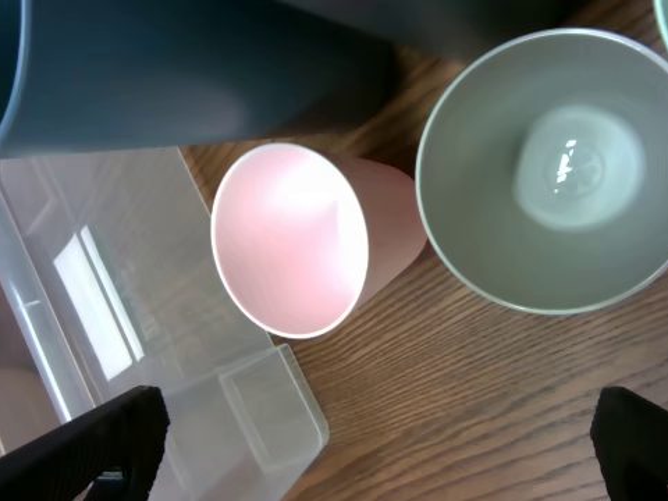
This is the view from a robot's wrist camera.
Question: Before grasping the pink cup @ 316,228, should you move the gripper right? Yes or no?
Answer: No.

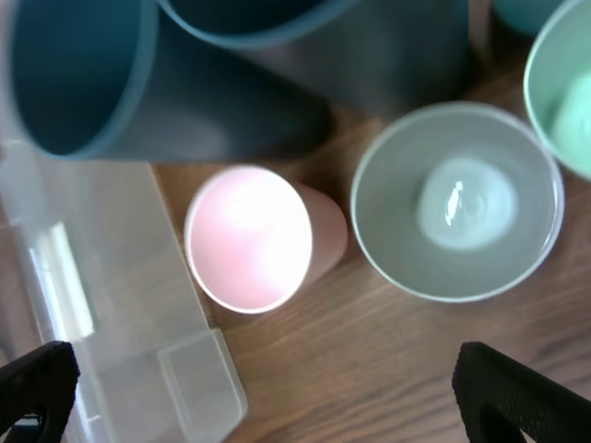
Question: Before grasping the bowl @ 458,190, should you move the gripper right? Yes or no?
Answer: Yes.

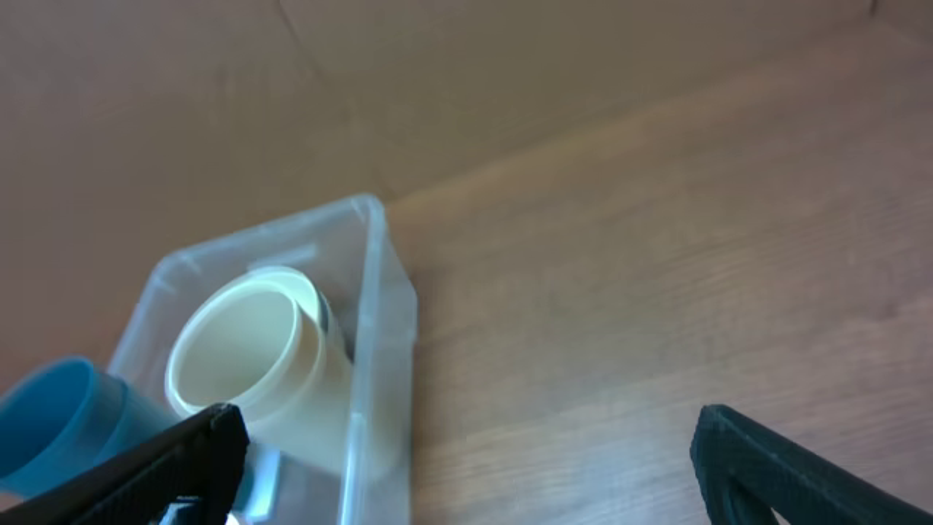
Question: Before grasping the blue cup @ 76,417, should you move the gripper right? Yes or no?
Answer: No.

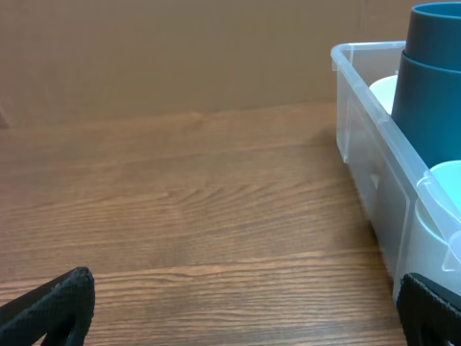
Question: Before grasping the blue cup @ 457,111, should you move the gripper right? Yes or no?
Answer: Yes.

